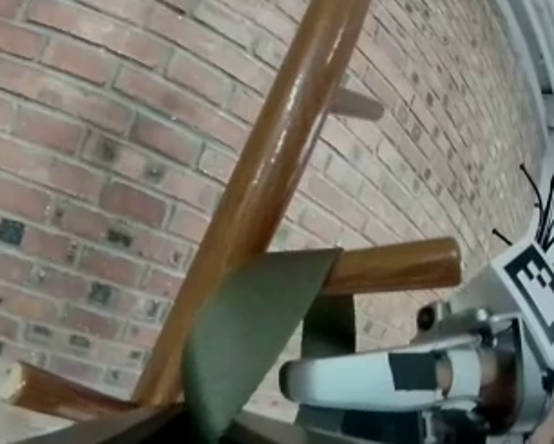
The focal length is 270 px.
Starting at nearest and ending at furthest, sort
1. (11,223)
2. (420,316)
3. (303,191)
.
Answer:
(420,316), (11,223), (303,191)

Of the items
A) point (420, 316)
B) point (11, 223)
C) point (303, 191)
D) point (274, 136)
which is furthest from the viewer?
point (303, 191)

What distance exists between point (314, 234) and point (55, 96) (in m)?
0.544

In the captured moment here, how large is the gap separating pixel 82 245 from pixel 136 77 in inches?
11.22

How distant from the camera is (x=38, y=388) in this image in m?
0.059

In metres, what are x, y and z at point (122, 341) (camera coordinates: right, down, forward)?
(-0.284, 0.224, 0.421)

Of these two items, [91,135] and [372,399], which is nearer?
[372,399]

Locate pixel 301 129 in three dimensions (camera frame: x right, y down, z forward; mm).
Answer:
(13, -44, 136)

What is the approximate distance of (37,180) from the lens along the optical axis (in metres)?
0.310

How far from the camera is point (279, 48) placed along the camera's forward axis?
49.3 cm

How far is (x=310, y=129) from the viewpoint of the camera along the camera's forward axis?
139 millimetres

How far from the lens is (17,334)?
12.07 inches

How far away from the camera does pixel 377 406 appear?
0.112 meters

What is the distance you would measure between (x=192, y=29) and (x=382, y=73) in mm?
445

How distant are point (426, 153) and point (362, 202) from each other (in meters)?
0.285

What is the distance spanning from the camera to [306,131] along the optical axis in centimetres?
13.8

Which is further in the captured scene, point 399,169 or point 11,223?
point 399,169

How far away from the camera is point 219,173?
0.472 meters

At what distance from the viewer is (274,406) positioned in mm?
686

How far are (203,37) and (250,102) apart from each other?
5.32 inches

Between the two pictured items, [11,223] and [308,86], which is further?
[11,223]

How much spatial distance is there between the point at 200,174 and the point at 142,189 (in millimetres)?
101

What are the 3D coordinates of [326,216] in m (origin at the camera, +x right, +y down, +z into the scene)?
(0.108, -0.013, 0.621)
